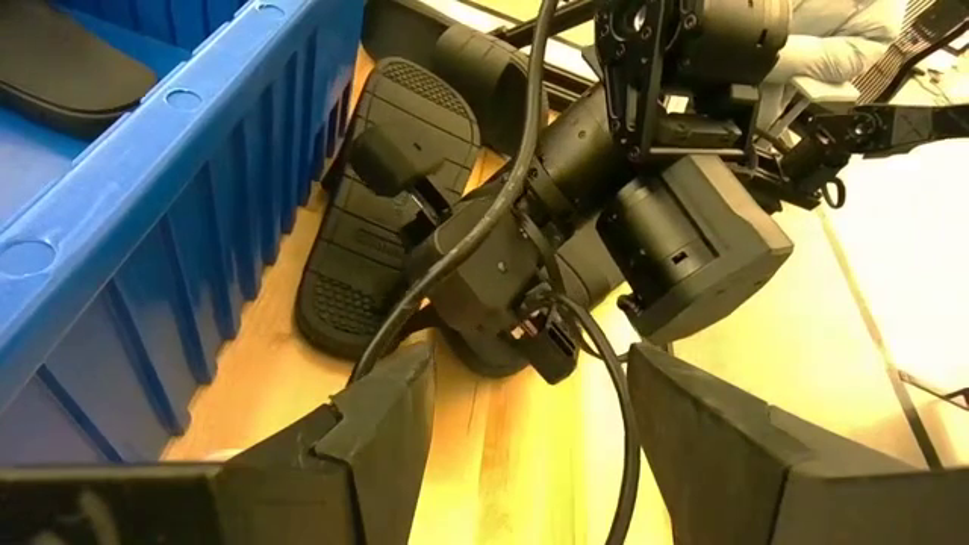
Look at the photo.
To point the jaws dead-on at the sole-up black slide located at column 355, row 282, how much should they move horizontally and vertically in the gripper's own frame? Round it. 10 centimeters to the left, 6 centimeters down
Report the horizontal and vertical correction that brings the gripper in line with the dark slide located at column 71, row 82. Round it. 31 centimeters to the left, 7 centimeters up
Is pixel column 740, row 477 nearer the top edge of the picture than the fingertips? no
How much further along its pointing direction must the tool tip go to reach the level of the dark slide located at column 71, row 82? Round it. 28 centimeters
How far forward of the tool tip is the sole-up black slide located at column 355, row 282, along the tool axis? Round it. 20 centimeters
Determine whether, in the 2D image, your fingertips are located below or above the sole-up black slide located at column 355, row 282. below
